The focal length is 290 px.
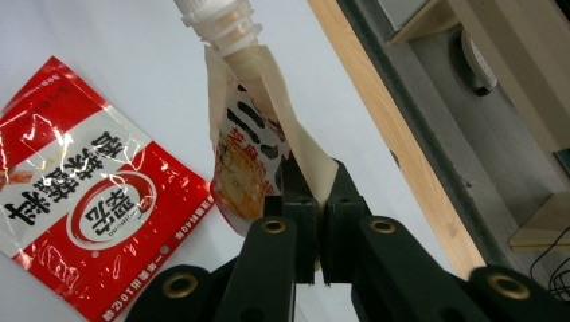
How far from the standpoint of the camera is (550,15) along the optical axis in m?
1.003

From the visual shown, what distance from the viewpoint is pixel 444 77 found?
160.2 cm

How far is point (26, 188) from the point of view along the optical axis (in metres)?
0.259

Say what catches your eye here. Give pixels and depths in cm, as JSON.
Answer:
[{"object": "red sachet", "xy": [81, 201], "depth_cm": 27.9}]

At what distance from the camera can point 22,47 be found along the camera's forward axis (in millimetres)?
306

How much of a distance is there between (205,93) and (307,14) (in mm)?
238

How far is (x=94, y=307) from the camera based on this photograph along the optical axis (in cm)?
24.8

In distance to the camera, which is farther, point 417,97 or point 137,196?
point 417,97

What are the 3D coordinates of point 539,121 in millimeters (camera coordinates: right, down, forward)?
(996, -153, 1131)

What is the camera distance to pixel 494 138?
62.50 inches

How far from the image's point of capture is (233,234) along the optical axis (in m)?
0.326

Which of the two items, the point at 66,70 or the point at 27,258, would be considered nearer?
the point at 27,258

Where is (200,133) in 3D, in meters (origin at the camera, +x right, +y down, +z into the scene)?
(-0.099, -0.032, 0.348)

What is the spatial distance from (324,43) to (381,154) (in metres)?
0.201

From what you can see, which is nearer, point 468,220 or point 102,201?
point 102,201

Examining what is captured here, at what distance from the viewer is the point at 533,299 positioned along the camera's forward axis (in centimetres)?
5.0

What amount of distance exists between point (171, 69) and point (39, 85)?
5.20 inches

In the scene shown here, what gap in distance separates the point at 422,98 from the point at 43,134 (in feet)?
5.093
